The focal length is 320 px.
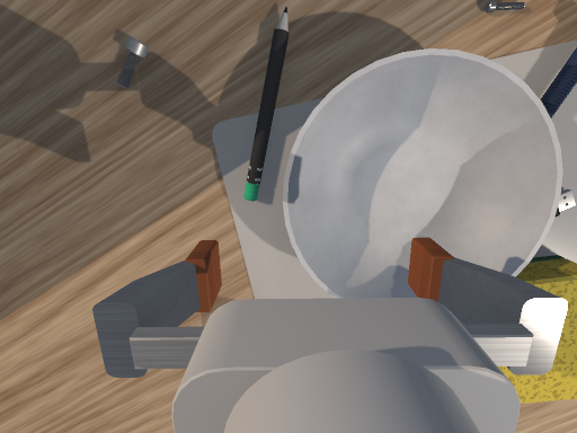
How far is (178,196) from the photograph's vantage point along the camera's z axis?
23.4cm

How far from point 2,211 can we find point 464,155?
1.117 feet

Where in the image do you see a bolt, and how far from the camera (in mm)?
[132, 61], 203 mm

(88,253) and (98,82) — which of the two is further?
(88,253)

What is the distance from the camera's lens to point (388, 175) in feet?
0.722

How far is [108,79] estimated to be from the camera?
0.215 m

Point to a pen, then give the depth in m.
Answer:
[267,107], 0.206 m

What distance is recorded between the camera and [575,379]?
0.220 meters

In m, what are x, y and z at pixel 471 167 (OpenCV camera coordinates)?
(0.124, -0.033, 0.213)

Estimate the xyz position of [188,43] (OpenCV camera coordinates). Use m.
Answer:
(-0.066, -0.114, 0.208)

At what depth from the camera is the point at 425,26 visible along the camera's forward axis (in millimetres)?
201

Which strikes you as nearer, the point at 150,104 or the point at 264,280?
the point at 150,104

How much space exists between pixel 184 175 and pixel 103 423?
0.246 m

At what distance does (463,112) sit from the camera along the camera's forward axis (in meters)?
0.196

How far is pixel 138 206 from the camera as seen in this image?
0.237 meters

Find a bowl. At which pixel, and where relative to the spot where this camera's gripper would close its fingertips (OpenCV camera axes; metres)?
(420, 171), offset (0.079, -0.053, 0.068)

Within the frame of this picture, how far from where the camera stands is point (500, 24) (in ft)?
0.655

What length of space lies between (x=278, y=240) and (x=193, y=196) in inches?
2.82

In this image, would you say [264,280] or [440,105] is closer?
[440,105]

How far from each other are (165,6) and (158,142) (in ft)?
0.284
